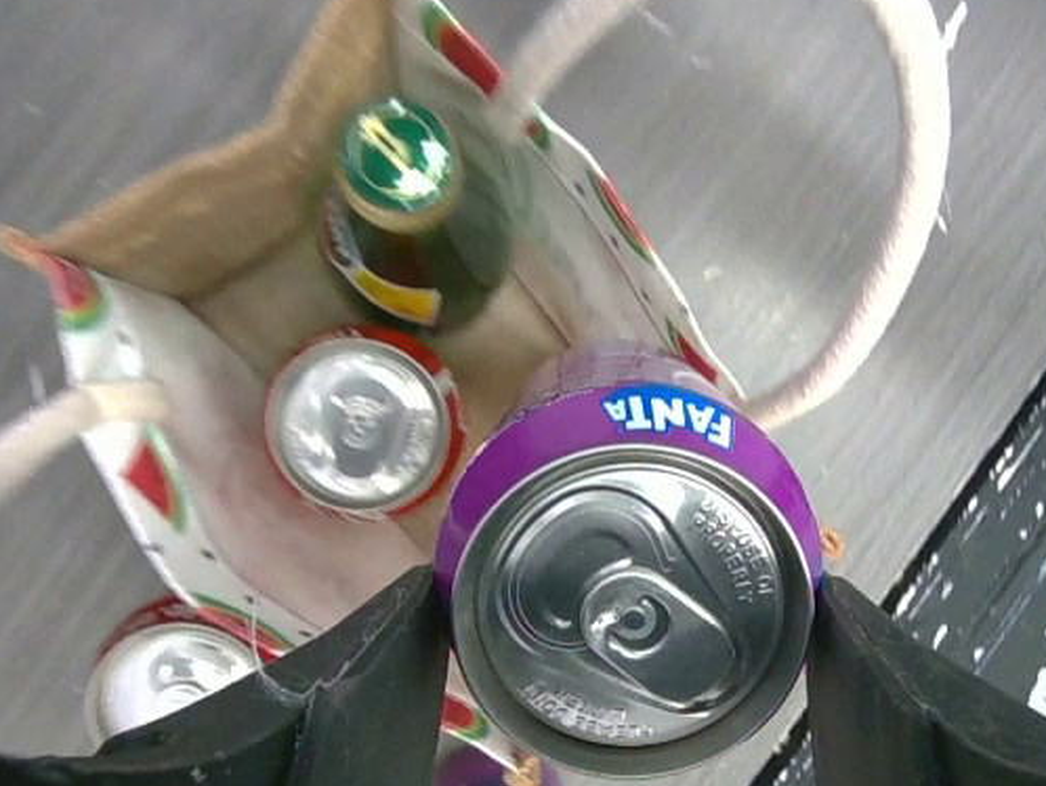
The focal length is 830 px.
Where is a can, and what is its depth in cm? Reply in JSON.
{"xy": [626, 557], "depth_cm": 12.0}
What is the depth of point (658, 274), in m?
0.240
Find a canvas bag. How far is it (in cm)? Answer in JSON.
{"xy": [187, 280], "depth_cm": 29.1}
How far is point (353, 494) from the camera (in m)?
0.259
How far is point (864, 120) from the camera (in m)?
0.401
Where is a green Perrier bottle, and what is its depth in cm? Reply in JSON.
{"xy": [416, 221], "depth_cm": 19.2}
